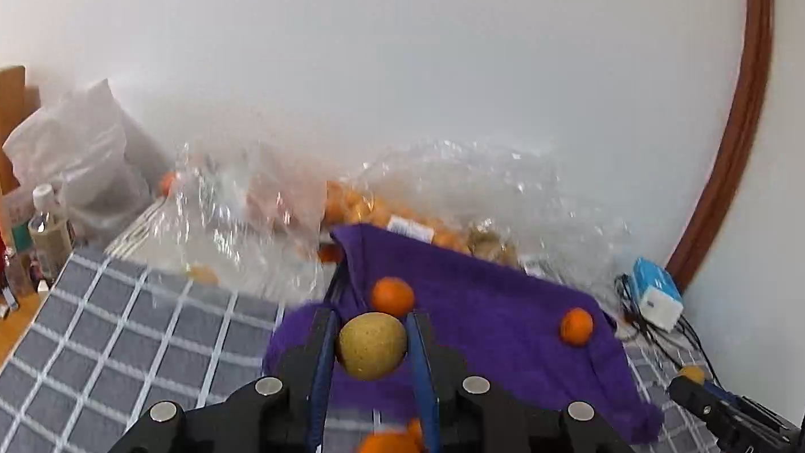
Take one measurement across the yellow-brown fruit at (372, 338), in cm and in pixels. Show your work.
True size ≈ 2.2 cm
Edges: (372, 311), (372, 380)
Size in pixels = 380 - 311 = 69 px
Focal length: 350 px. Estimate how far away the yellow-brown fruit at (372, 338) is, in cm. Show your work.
Depth = focal length × true size / size in pixels = 350 × 2.2 / 69 = 11.2 cm
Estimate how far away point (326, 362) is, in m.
0.09
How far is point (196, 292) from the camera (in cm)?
27.0
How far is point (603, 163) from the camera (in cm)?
48.5
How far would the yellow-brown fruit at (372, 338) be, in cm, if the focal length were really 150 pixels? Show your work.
Depth = focal length × true size / size in pixels = 150 × 2.2 / 69 = 4.8 cm
